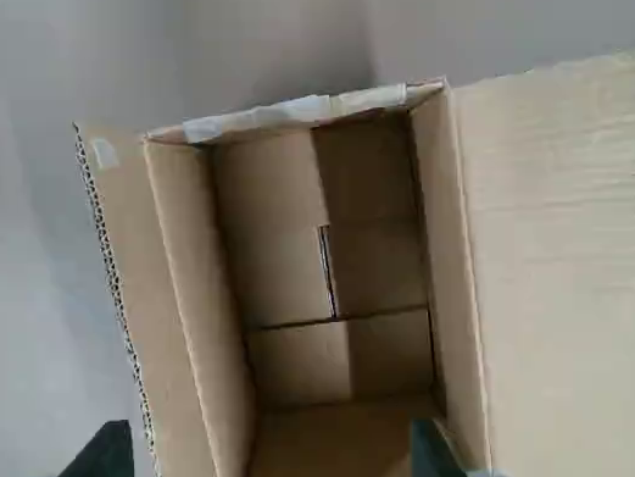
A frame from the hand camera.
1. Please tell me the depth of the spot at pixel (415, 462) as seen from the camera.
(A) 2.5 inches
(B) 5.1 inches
B
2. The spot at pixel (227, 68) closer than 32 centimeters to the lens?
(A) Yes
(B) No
B
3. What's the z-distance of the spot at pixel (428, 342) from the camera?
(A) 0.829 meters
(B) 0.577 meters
B
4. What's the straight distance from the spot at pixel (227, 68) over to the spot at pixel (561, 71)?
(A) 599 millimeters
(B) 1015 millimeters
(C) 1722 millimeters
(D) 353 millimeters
D
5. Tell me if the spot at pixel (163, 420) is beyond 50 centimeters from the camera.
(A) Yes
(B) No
B
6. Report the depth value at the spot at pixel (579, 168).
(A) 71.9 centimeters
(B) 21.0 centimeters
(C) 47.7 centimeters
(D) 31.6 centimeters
D
